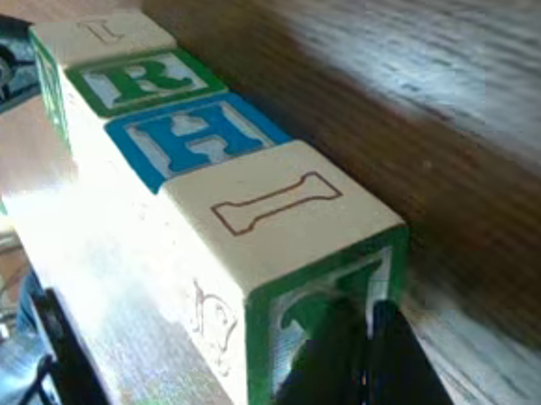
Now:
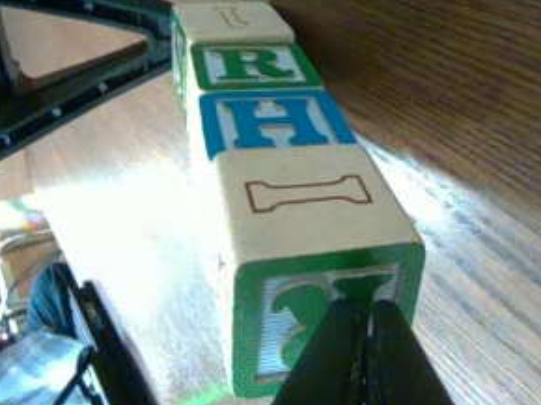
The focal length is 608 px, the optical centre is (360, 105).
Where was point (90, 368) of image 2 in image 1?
[48, 377]
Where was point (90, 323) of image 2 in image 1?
[50, 331]
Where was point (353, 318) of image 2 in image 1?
on the gripper
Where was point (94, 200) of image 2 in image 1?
[42, 208]
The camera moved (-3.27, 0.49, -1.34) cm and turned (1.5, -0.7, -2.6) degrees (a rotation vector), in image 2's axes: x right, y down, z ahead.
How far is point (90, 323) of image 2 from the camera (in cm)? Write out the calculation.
In image 1: (50, 331)
Lens distortion: small
With the camera's turn undone = (50, 331) rotated by (-1.5, 0.7, 2.6) degrees = (46, 334)
Disparity in x = 46 - 90 = -44 px
Pixels from centre = 46 - 360 = -314 px
Depth = (focal length * move right - pixels from centre * move ahead) / disparity = (608 * (-3.27) - (-314) * (-1.34)) / (-44) = (-1988.16 - 420.76) / (-44) = -2408.92 / (-44) = 54.7 cm
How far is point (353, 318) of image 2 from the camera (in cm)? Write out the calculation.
In image 1: it moves with the camera, so can't triangulate
Depth by eye: about 8.4 cm
